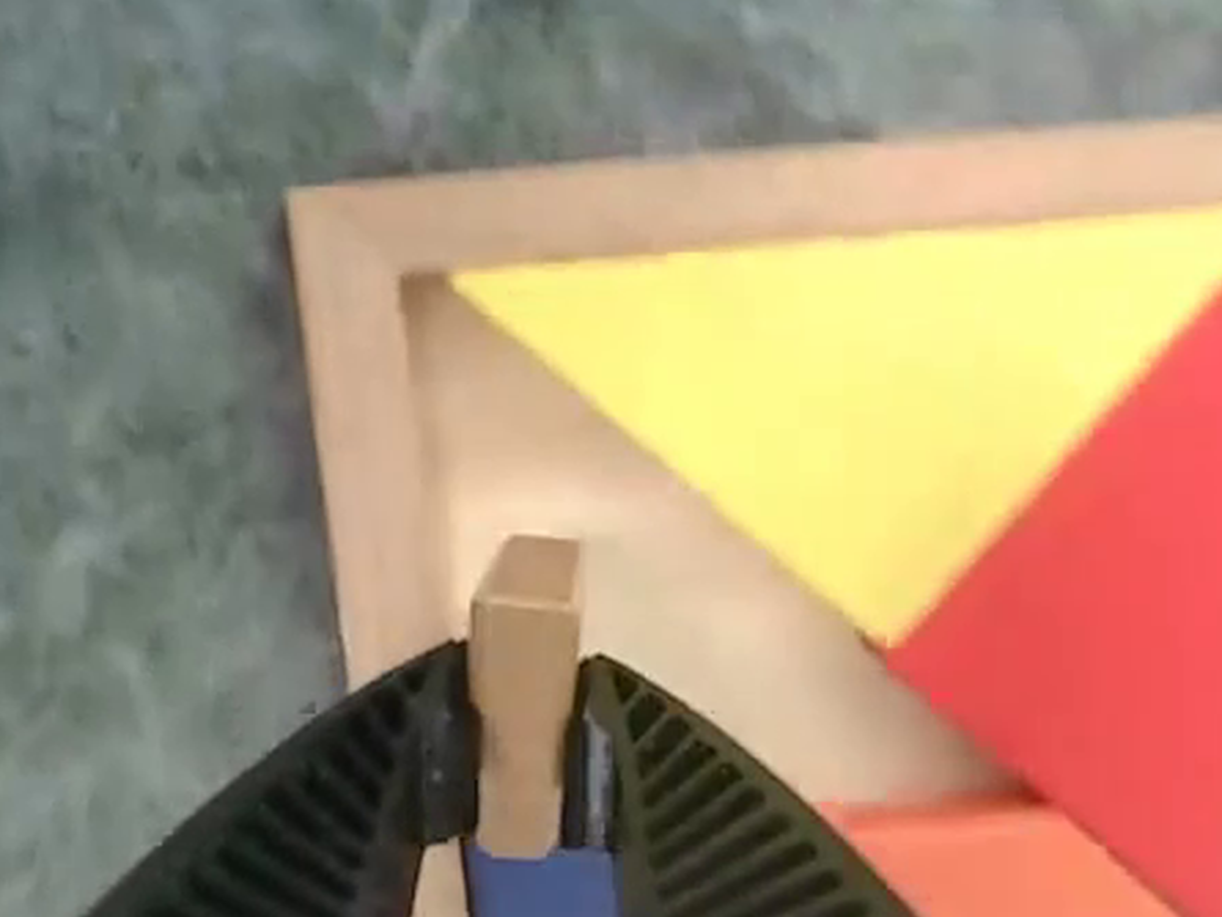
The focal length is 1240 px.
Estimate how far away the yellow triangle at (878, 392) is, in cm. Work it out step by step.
True size ≈ 4.7 cm
Endpoints: (865, 238), (900, 638)
Size in pixels = √((900 − 865)² + (638 − 238)²) = 402 px
Depth = focal length × true size ÷ size in pixels = 1240 × 4.7 ÷ 402 = 14.5 cm
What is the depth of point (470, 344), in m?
0.14
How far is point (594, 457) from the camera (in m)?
0.14
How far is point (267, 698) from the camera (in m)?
0.14
